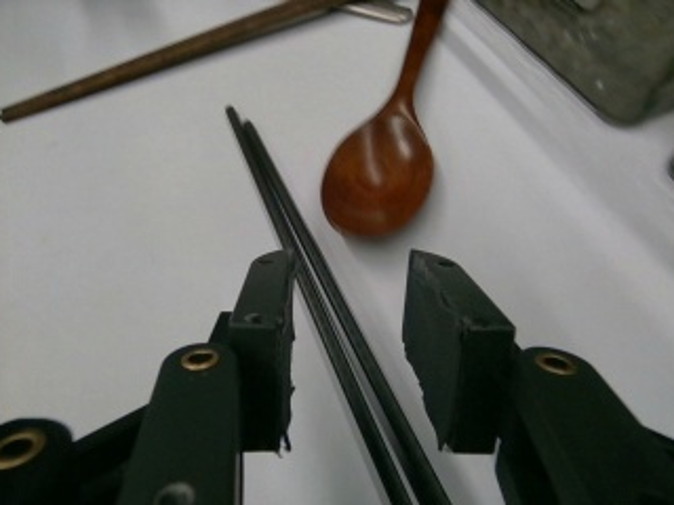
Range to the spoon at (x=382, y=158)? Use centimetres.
The spoon at (x=382, y=158) is at a depth of 18.0cm.

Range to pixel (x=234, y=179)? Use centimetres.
Pixel (x=234, y=179) is at a depth of 19.4cm.

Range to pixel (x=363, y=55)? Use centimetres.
Pixel (x=363, y=55) is at a depth of 23.1cm.

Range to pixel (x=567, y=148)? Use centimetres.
Pixel (x=567, y=148) is at a depth of 19.3cm.

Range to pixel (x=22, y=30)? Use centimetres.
Pixel (x=22, y=30) is at a depth of 26.6cm.

